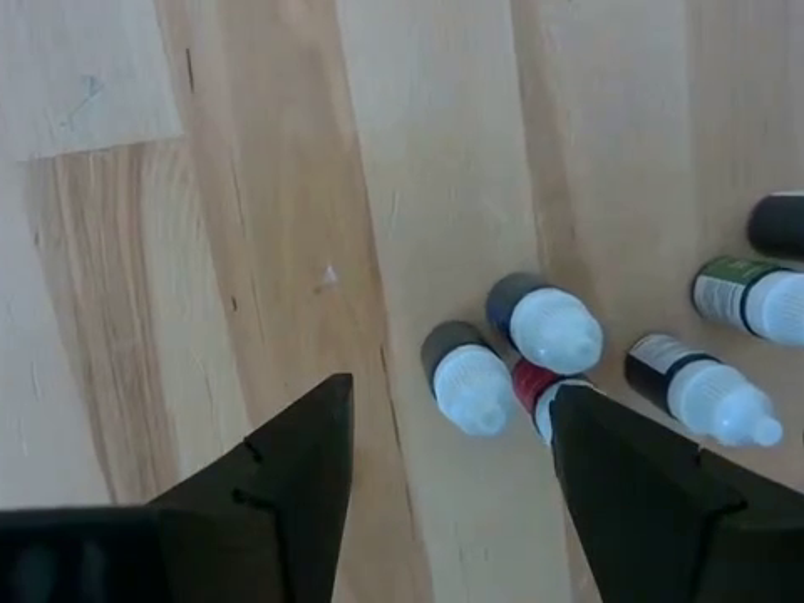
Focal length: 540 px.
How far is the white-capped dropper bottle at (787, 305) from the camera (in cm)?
12.8
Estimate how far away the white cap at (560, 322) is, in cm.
12.2
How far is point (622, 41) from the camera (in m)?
0.14
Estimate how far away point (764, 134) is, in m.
0.15
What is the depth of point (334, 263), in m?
0.14
